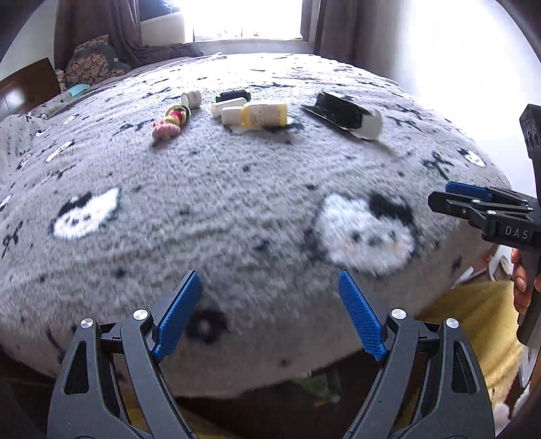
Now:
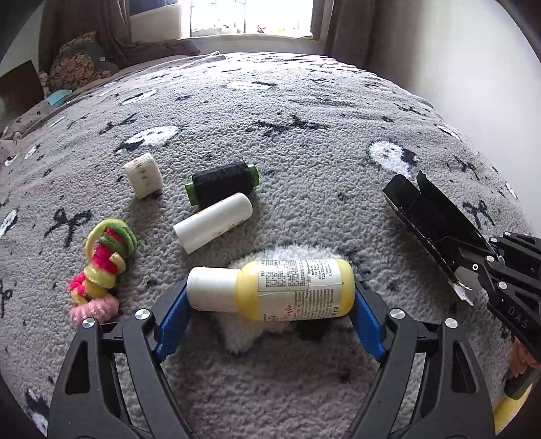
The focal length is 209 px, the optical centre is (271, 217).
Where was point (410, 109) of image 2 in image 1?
[369, 83]
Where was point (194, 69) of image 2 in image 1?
[204, 64]
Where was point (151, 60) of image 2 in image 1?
[161, 61]
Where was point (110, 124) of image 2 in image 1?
[149, 93]
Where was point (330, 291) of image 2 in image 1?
[274, 106]
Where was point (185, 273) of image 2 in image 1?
[215, 120]
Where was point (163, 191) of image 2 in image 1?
[201, 106]
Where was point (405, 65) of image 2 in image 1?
[386, 58]
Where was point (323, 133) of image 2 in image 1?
[289, 88]
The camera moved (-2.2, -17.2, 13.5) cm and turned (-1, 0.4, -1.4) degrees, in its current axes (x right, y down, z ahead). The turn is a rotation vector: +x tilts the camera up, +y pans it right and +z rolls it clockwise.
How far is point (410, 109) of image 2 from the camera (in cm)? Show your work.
In image 1: (369, 83)
Lens distortion: too large to triangulate
Depth ≈ 39.4 cm
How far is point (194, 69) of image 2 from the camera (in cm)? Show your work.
In image 1: (204, 64)
Lens distortion: too large to triangulate
Depth ≈ 49.0 cm
